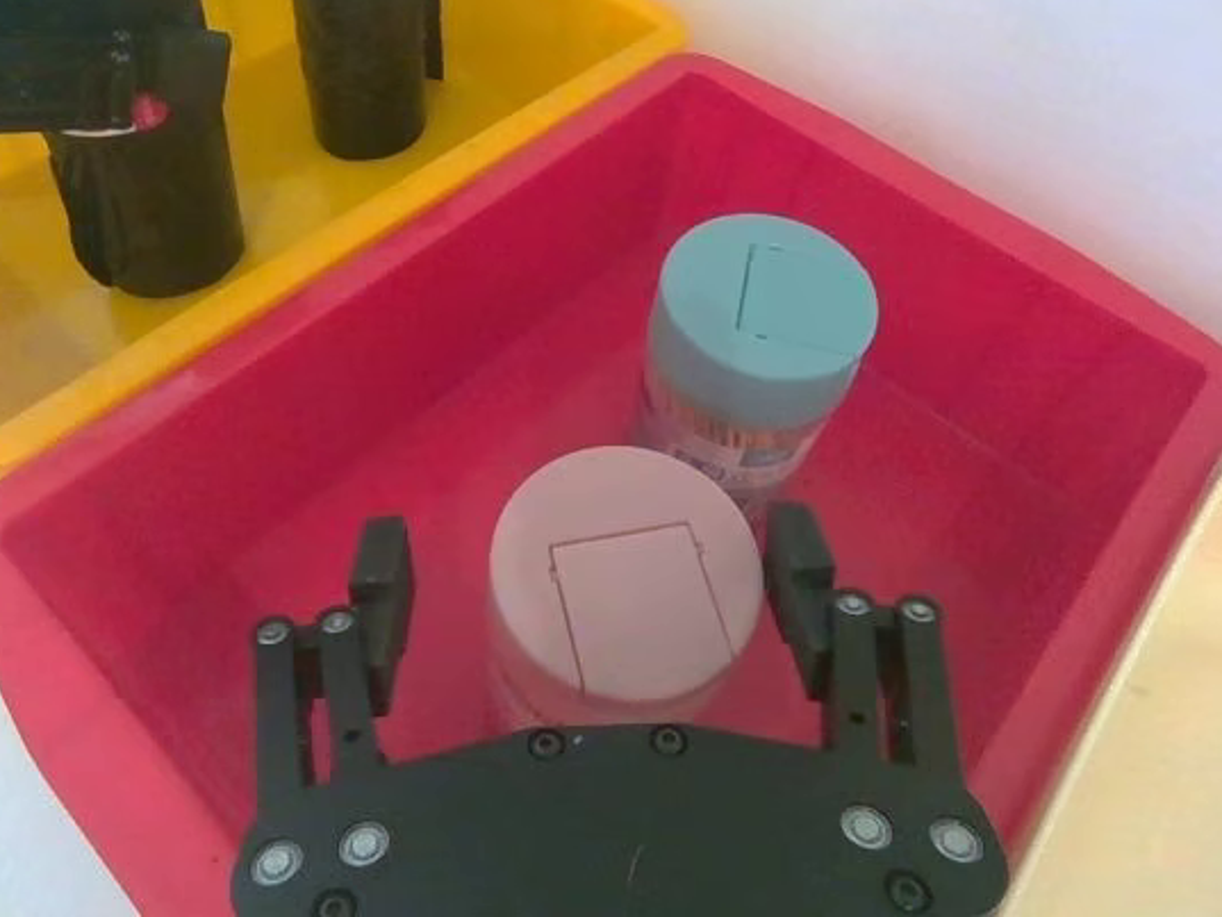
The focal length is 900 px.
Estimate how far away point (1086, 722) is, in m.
0.154
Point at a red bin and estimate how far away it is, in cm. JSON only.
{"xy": [1004, 303], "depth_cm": 24.0}
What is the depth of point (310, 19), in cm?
29.4
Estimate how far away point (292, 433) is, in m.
0.224
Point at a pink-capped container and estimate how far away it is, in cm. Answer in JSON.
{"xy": [622, 622], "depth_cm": 15.1}
